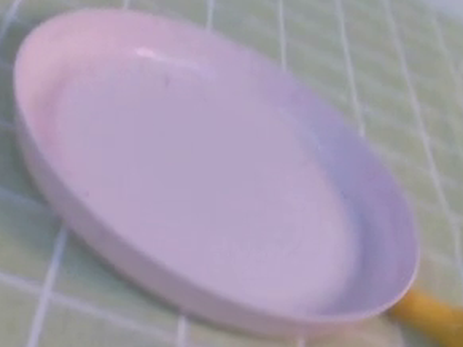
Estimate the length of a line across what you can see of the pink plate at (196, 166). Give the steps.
Actual span: about 18.0 cm
Edges: (20, 51), (393, 300)
Span in the image = sqrt((393 - 20)^2 + (300 - 51)^2) = 448 px
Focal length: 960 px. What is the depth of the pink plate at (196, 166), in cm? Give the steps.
Distance = focal length * actual span / span in the image = 960 * 18.0 / 448 = 38.6 cm
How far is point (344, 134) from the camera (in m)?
0.48
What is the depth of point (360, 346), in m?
0.38
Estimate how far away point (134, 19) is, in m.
0.45
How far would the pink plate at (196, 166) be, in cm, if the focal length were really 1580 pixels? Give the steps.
Distance = focal length * actual span / span in the image = 1580 * 18.0 / 448 = 63.5 cm
